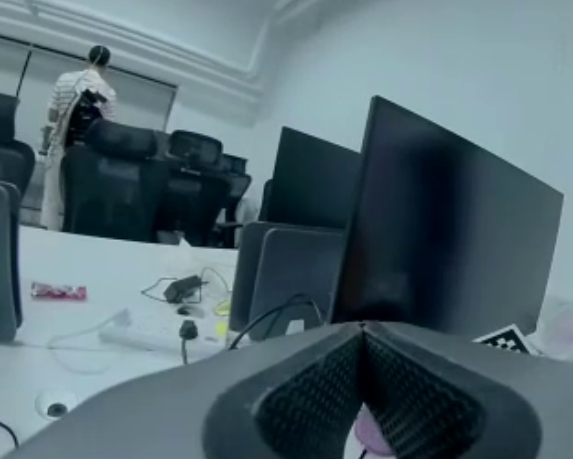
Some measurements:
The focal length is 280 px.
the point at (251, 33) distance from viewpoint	2.98 m
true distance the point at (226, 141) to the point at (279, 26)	1.59 m
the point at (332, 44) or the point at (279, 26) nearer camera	the point at (332, 44)
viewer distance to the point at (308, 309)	0.60 m
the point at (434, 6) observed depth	1.31 m
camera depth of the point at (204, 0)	2.62 m
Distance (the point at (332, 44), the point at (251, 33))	1.26 m
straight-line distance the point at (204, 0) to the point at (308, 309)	3.57 m
